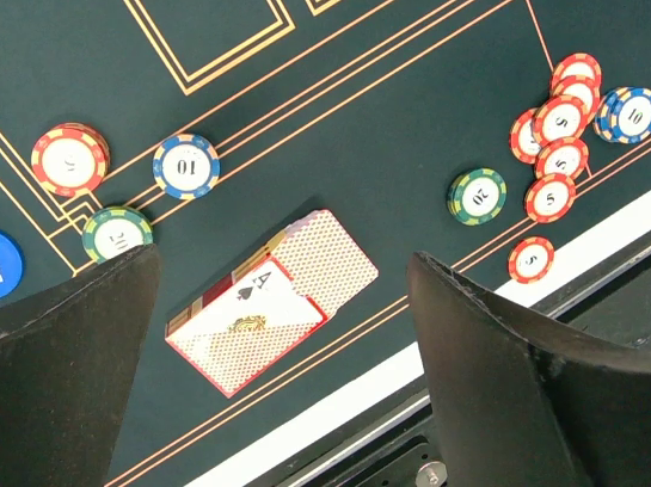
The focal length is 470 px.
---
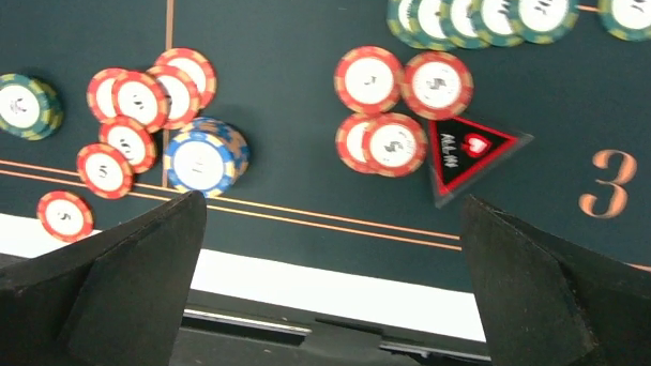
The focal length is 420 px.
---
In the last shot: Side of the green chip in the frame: right.
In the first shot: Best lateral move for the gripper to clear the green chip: right.
